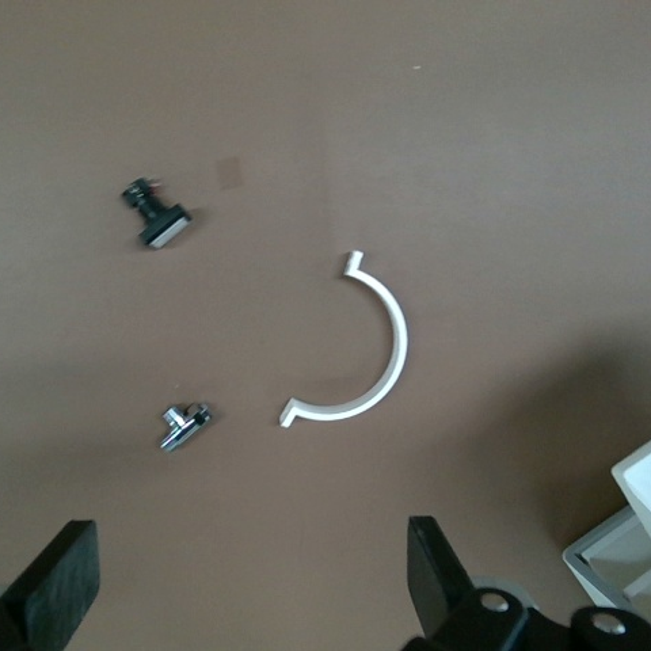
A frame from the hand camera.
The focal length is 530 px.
fingertips to the white curved strip along approach axis: 38.0 centimeters.
lateral gap to the white curved strip: Right: 9.5 centimeters.
